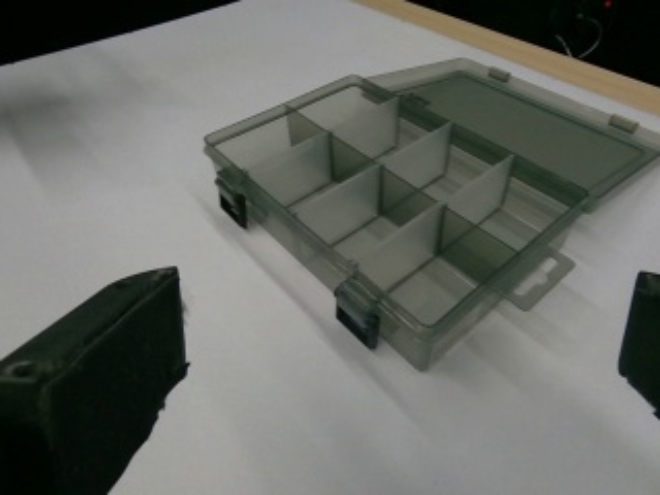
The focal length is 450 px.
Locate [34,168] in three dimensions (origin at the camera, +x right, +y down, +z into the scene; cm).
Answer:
(-22.7, -6.1, 35.7)

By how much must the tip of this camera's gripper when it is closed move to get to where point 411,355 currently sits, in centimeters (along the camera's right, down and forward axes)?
(2.3, 4.4, 9.8)

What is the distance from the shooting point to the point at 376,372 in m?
0.21

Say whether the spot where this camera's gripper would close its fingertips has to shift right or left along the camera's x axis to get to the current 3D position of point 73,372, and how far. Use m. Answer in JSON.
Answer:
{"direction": "left", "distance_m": 0.049}

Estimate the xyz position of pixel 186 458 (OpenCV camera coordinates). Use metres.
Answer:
(-0.061, 0.091, 0.195)

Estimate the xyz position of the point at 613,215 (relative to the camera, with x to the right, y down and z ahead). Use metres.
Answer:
(0.181, -0.020, 0.275)

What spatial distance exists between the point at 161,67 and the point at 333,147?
278 millimetres

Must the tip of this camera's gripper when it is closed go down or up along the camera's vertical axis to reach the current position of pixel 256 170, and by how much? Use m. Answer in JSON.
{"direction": "up", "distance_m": 0.052}

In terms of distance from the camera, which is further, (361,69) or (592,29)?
(592,29)

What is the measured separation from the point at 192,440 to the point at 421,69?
13.00 inches

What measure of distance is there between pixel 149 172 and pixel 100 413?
0.31 m

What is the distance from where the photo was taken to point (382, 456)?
7.35 inches

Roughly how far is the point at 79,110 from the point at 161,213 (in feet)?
0.61

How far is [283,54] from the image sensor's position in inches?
18.64

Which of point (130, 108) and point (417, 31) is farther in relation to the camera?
point (417, 31)

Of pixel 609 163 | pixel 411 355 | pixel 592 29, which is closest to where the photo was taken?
pixel 411 355

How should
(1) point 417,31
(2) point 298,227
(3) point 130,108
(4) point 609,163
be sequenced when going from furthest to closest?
(1) point 417,31 > (3) point 130,108 > (4) point 609,163 > (2) point 298,227

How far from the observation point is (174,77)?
0.45 m

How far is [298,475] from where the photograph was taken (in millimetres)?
185

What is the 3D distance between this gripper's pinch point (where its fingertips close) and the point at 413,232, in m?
0.12

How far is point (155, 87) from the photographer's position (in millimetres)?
439

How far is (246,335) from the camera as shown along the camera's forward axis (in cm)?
23.5

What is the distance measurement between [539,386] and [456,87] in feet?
0.91

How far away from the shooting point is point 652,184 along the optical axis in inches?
11.46

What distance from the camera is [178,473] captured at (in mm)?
191

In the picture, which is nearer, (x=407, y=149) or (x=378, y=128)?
(x=407, y=149)
